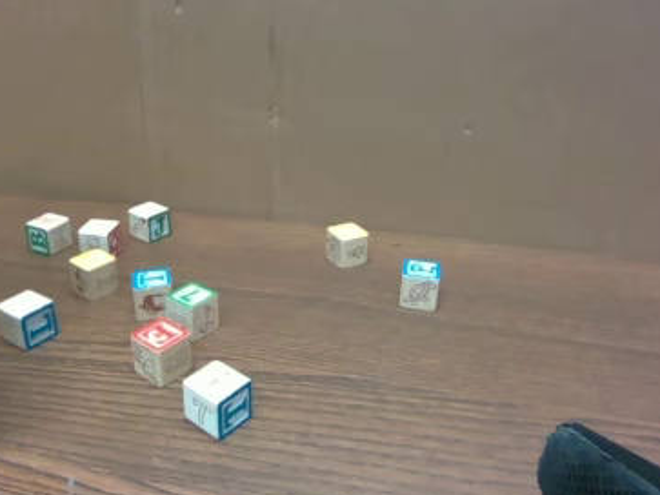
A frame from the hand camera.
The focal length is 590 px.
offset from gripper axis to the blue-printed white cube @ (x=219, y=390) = left by 3 centimeters, then down by 16 centimeters
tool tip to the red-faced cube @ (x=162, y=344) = 31 centimeters
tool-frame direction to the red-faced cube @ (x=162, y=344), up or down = down
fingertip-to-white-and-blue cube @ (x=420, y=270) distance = 40 centimeters
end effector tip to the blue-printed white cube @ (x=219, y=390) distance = 26 centimeters
